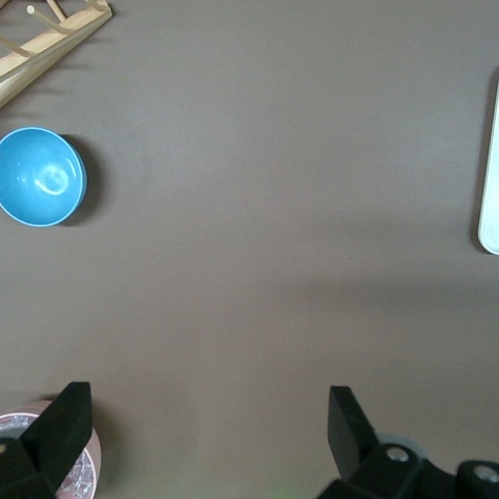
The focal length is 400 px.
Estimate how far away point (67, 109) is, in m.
0.574
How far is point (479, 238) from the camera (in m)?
0.573
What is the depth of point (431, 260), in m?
0.584
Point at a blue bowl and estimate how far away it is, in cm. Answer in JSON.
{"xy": [37, 176], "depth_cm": 58.0}
